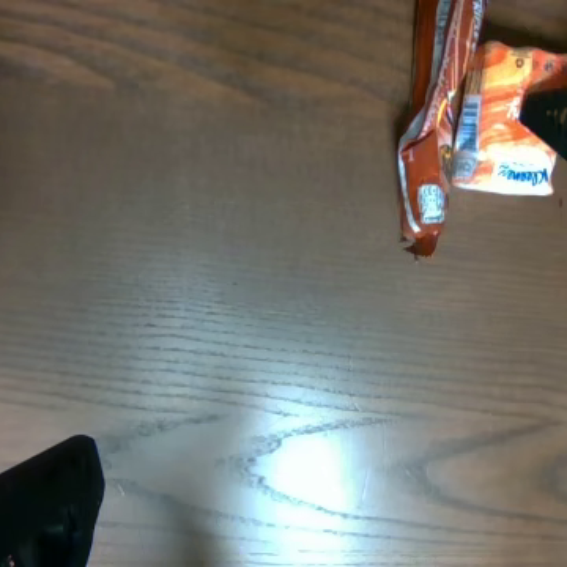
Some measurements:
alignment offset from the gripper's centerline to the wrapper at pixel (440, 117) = 5 cm to the right; 4 cm up.
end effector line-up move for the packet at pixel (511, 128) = 9 cm to the right; 3 cm up.
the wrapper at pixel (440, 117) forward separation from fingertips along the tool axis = 19 cm.
